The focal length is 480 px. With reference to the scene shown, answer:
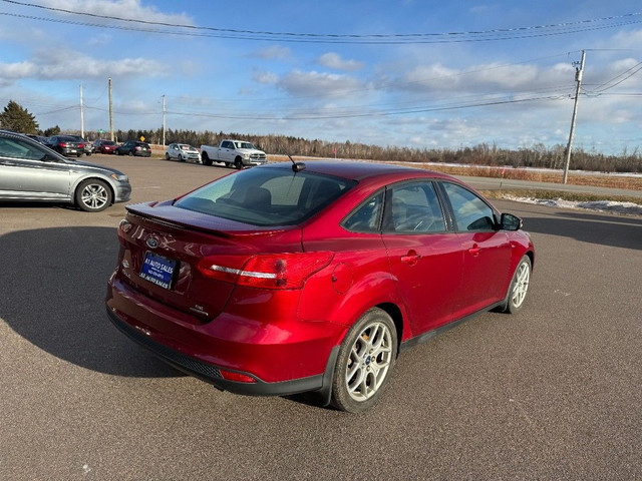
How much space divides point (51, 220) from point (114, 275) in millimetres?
6368

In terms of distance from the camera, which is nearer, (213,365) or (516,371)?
(213,365)

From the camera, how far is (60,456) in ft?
8.50

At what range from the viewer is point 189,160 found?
135 feet

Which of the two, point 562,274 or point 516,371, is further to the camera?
point 562,274

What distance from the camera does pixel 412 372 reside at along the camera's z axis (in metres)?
3.83

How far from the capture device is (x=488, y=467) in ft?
8.90

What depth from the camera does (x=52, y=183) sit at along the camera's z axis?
9.54 metres

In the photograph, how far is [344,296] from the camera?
291cm

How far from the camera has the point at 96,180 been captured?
1016cm

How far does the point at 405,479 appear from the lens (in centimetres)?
258

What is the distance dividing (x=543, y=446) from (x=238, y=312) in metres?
2.02

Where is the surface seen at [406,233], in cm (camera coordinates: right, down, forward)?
(63, -5, 353)

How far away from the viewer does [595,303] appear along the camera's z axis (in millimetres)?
5977

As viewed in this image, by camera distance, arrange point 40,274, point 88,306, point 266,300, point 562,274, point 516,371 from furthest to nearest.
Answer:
point 562,274 > point 40,274 > point 88,306 > point 516,371 > point 266,300

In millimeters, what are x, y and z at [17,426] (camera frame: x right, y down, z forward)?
(-1778, 1090, 2822)

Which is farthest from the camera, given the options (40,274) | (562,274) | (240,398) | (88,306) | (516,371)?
(562,274)

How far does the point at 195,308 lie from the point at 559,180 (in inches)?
1743

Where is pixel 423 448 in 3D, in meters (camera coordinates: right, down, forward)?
(0.61, 1.23, 2.85)

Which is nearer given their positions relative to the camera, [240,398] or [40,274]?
[240,398]

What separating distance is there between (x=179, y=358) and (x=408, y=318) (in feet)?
5.33

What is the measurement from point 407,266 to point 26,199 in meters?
8.76

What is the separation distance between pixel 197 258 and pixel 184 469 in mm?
1147
